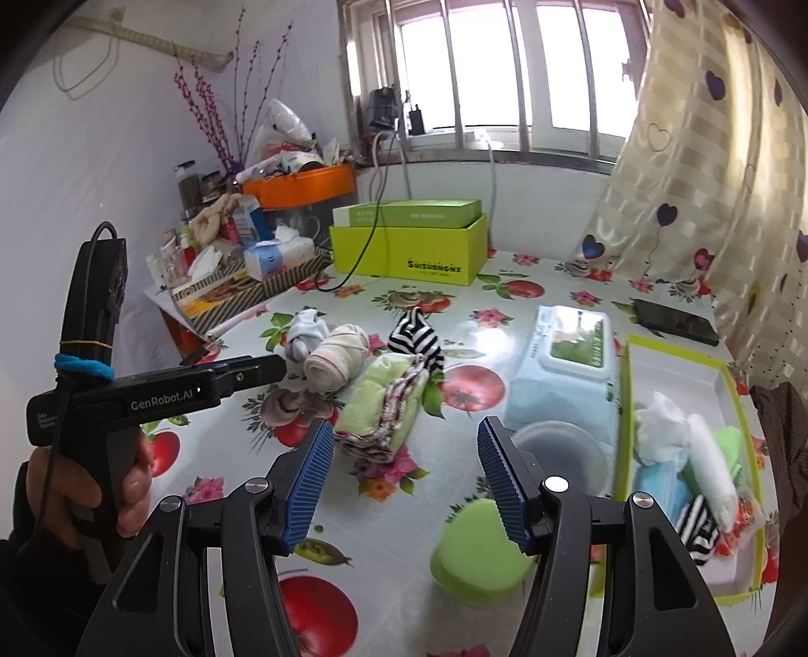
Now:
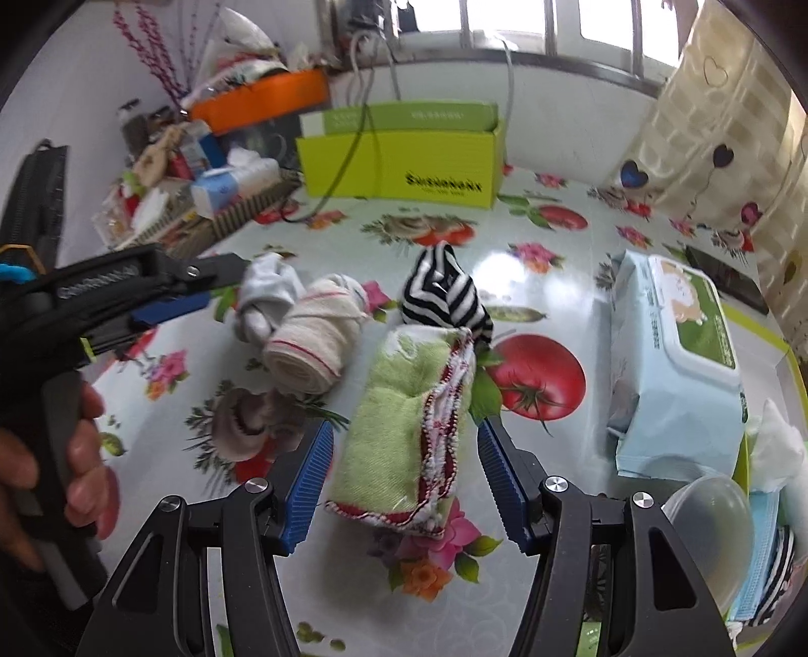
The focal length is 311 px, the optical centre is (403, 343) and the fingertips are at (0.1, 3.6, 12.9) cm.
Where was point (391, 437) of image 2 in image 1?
[370, 402]
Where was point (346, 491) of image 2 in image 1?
[341, 424]
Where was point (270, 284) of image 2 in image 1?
[309, 327]
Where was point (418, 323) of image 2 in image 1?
[395, 352]
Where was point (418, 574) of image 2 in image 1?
[376, 486]
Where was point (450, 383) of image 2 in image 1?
[404, 378]
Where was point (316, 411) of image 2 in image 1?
[331, 401]
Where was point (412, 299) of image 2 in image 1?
[393, 339]
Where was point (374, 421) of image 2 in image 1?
[362, 395]
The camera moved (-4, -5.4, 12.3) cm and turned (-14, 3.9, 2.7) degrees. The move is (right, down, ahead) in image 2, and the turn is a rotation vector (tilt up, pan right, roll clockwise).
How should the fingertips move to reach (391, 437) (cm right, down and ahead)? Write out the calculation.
In image 1: (370, 402)
Lens distortion: small
Without the rotation = (370, 402) rotated by (14, -3.9, -2.7) degrees = (350, 327)
Shift in y = 327 - 437 = -110 px
Pixels from centre = 327 - 343 = -16 px
Depth = (focal length * move down - pixels from centre * move ahead) / shift = (311 * (-5.4) - (-16) * 12.3) / (-110) = (-1679.4 - (-196.8)) / (-110) = -1482.6 / (-110) = 13.5 cm
Right of the camera = (x - centre x) * depth / focal length = (391 - 403) * 13.5 / 311 = -0.5 cm
Down from the camera = (y - centre y) * depth / focal length = (437 - 343) * 13.5 / 311 = 4.1 cm
From the fingertips = (right, down, depth) - fingertips = (-0.5, 4.1, 13.5) - (0.1, 3.6, 12.9) = (-0.6, 0.5, 0.6) cm
Between the fingers? yes
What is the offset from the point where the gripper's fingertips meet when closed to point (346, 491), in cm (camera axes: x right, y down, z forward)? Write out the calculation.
In image 1: (341, 424)
Lens distortion: small
Without the rotation = (341, 424) rotated by (14, -3.9, -2.7) degrees = (323, 350)
Shift in y = 350 - 491 = -141 px
Pixels from centre = 350 - 343 = 7 px
Depth = (focal length * move down - pixels from centre * move ahead) / shift = (311 * (-5.4) - 7 * 12.3) / (-141) = (-1679.4 - 86.1) / (-141) = -1765.5 / (-141) = 12.5 cm
Right of the camera ~ -2.6 cm
Down from the camera ~ 6.5 cm
From the fingertips = (right, down, depth) - fingertips = (-2.6, 6.5, 12.5) - (0.1, 3.6, 12.9) = (-2.7, 2.9, -0.4) cm
Between the fingers? no
